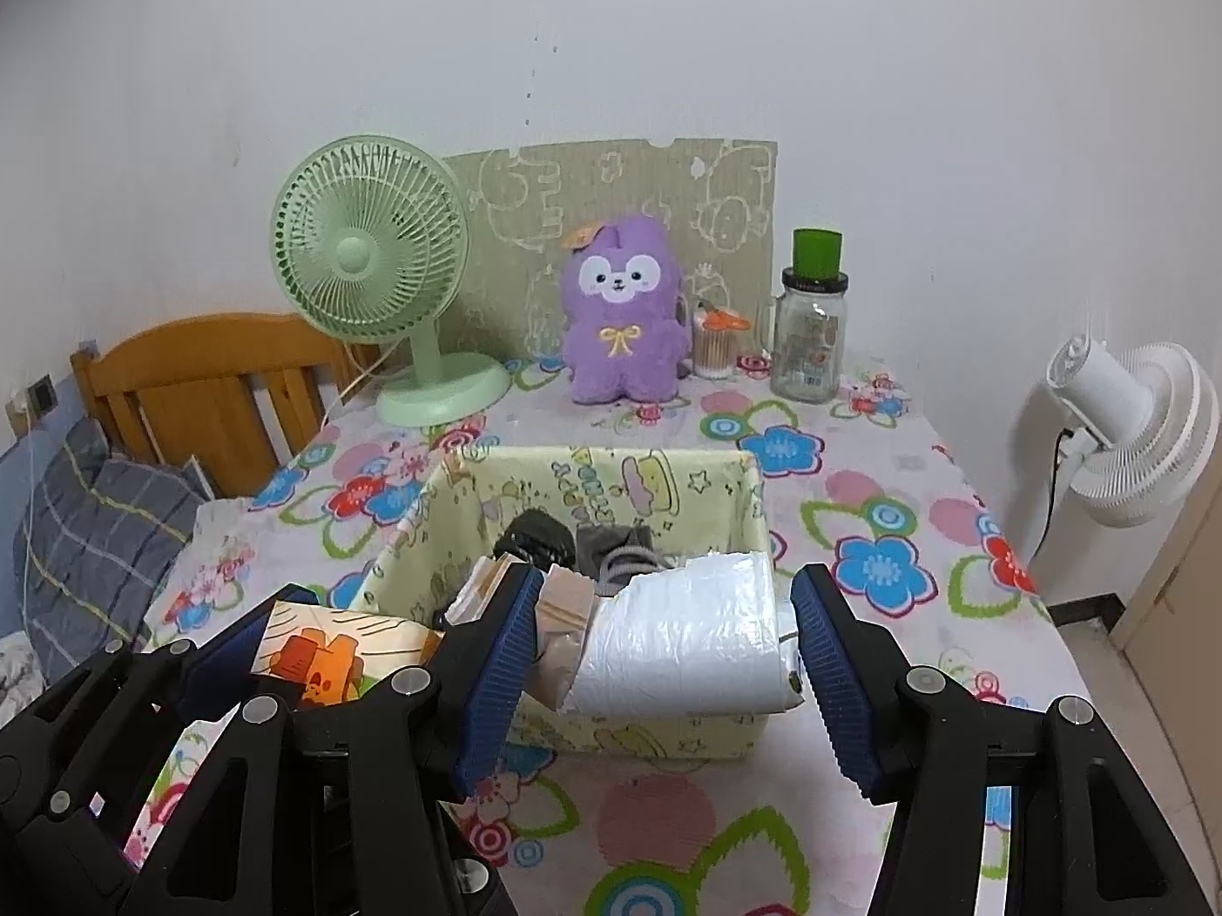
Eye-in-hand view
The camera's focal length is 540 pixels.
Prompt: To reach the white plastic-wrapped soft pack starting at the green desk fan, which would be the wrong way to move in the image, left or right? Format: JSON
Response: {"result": "left"}

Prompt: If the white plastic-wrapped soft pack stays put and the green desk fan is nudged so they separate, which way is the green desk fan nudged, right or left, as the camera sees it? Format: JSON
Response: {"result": "left"}

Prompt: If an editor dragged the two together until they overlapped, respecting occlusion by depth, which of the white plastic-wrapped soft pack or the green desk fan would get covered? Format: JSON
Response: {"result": "the green desk fan"}

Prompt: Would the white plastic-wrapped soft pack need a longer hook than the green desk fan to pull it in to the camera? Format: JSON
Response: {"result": "no"}

